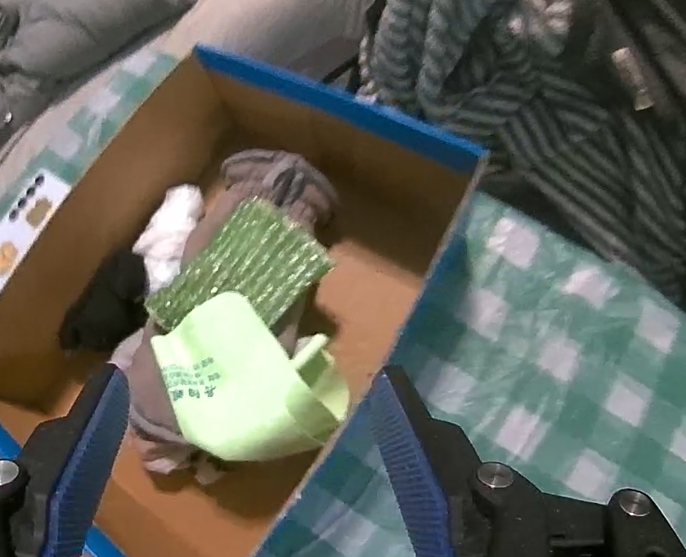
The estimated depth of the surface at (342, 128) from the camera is 32.8 cm.
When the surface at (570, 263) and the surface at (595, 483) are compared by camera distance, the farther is the surface at (570, 263).
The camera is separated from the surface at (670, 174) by 44.9 cm.
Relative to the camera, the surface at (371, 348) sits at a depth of 35.6 cm.
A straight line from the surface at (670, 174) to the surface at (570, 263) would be 21.9 cm long.
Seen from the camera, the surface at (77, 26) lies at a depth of 74.3 cm.
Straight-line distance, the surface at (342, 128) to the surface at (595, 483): 30.6 cm.
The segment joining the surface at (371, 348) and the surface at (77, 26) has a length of 80.6 cm.
